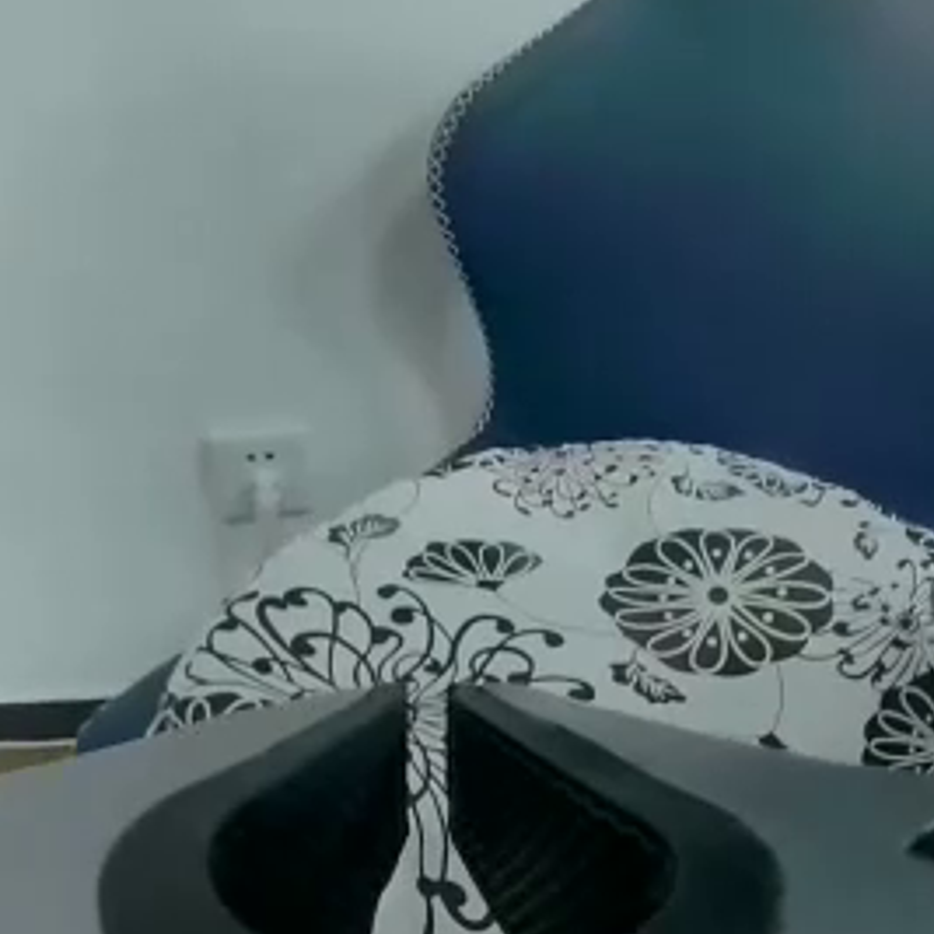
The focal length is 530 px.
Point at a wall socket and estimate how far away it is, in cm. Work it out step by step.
Pixel: (236, 453)
Edges: (203, 478), (304, 468)
Size in the image = √((304 - 203)² + (478 - 468)²) = 101 px
True size ≈ 8.9 cm
Depth = focal length × true size / size in the image = 530 × 8.9 / 101 = 46.7 cm
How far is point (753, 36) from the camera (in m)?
0.267
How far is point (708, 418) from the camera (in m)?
0.346
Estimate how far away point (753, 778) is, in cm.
6.1
